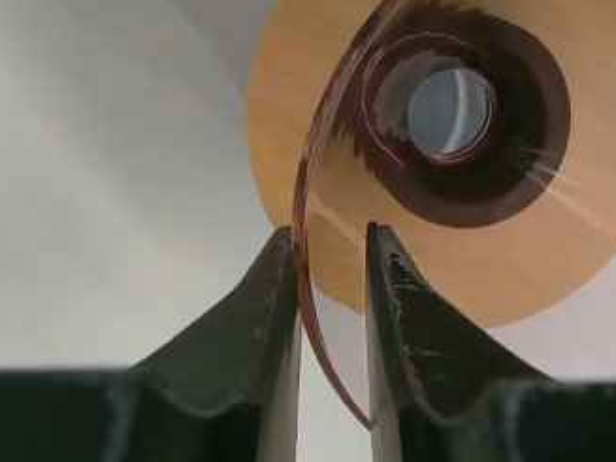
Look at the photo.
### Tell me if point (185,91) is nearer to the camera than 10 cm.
no

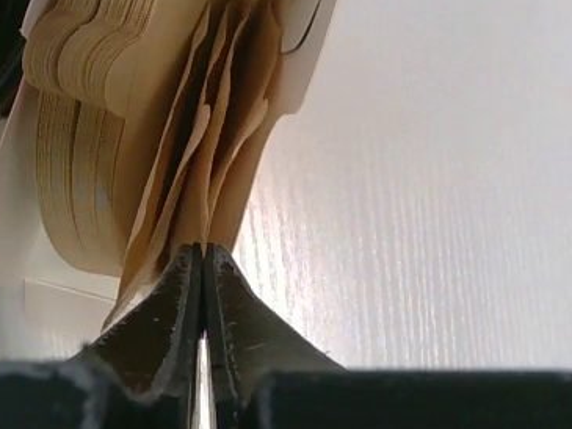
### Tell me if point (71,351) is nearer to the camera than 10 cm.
no

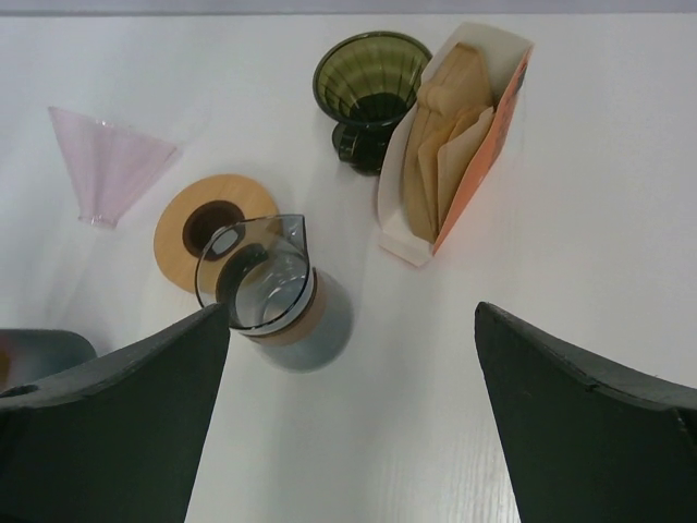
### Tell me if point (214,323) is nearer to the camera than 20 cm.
yes

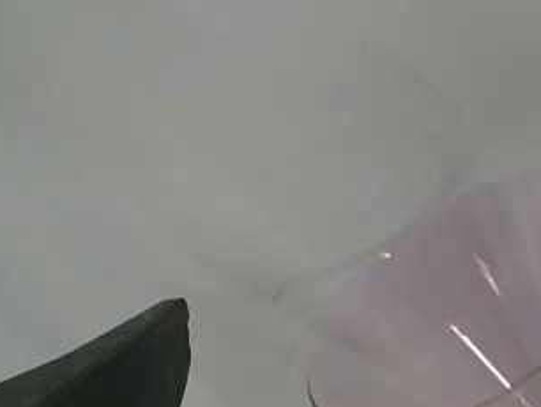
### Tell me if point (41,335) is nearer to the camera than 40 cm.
yes

